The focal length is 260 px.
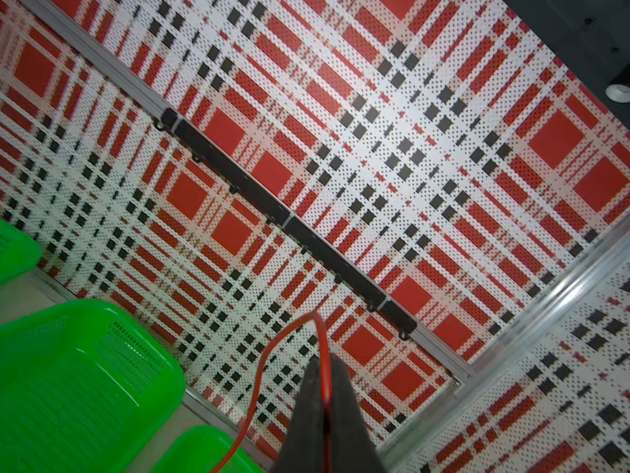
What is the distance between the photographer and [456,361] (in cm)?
52.6

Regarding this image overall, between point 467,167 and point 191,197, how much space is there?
54.7 centimetres

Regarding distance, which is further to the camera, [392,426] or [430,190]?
[392,426]

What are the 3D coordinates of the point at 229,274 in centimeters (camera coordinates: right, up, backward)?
(-18.9, -7.8, -59.2)

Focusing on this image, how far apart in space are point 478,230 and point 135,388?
726 mm

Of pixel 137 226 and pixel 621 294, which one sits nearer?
pixel 621 294

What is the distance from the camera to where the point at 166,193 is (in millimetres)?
565

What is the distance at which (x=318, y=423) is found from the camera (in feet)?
0.238

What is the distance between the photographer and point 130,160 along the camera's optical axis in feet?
1.829

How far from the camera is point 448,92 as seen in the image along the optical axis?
0.451 m

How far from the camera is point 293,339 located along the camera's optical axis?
0.606 m

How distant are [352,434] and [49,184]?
0.806 m

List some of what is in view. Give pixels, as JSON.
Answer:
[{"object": "red cable", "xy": [264, 360]}]

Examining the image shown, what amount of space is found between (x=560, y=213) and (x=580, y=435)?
330 millimetres

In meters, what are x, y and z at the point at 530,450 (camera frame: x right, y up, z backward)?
(0.334, -0.309, -0.403)

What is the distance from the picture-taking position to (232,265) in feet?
1.923

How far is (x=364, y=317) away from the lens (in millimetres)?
566

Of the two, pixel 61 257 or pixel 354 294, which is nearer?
pixel 354 294
